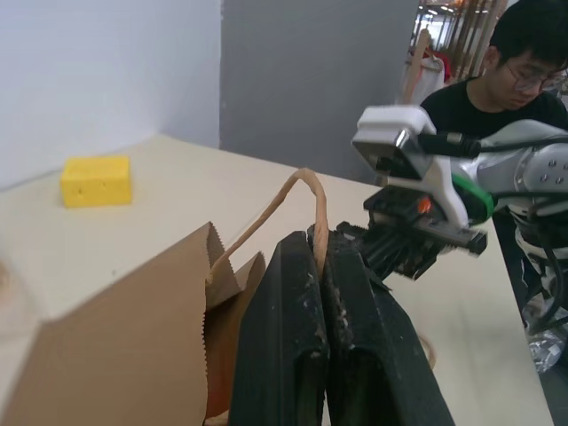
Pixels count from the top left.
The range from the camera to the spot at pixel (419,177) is 0.212 m.
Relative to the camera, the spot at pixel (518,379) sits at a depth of 0.343 m.
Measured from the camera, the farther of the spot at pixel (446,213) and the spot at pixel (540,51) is the spot at pixel (540,51).
